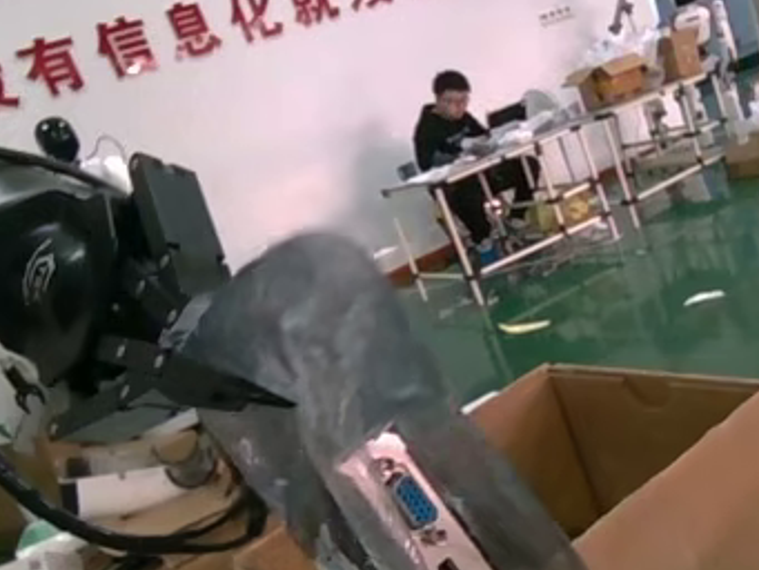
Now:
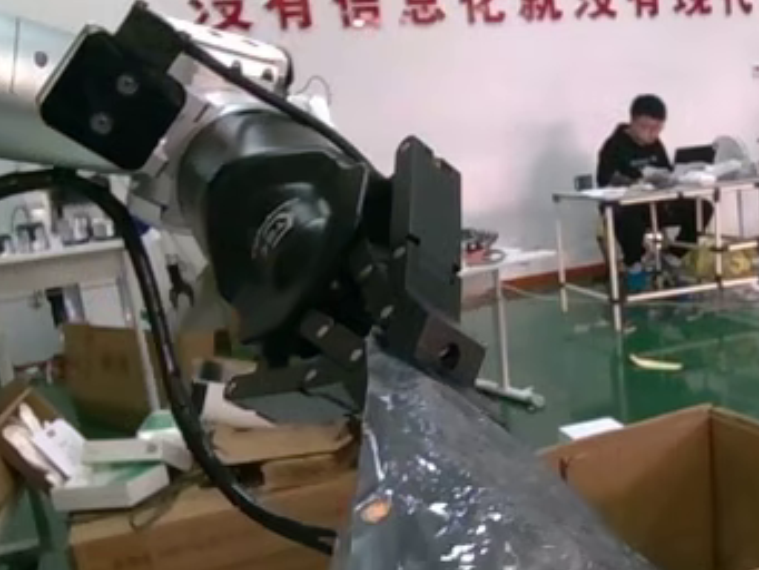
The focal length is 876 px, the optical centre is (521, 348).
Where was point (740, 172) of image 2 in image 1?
[554, 121]
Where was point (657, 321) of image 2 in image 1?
[518, 285]
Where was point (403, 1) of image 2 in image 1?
[174, 36]
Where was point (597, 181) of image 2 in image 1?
[420, 166]
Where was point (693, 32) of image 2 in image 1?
out of view
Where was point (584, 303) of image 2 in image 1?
[442, 288]
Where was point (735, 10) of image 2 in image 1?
out of view
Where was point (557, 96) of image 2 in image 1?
[358, 93]
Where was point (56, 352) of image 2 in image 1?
out of view
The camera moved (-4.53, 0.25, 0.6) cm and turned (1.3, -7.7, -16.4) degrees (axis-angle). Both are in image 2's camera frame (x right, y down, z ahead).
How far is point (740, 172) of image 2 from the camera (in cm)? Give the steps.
Same point in image 1: (554, 121)
Lens distortion: small
With the camera's turn undone = (554, 121) rotated by (-1.3, 7.7, 16.4) degrees = (732, 173)
Parallax in x = 732 - 740 = -8 px, too small to triangulate
Estimated depth: about 461.8 cm
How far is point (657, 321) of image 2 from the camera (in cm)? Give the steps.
Same point in image 1: (518, 285)
Lens distortion: small
With the camera's turn undone = (518, 285) rotated by (-1.3, 7.7, 16.4) degrees = (650, 323)
Parallax in x = 650 - 657 = -7 px, too small to triangulate
Estimated depth: about 459.7 cm
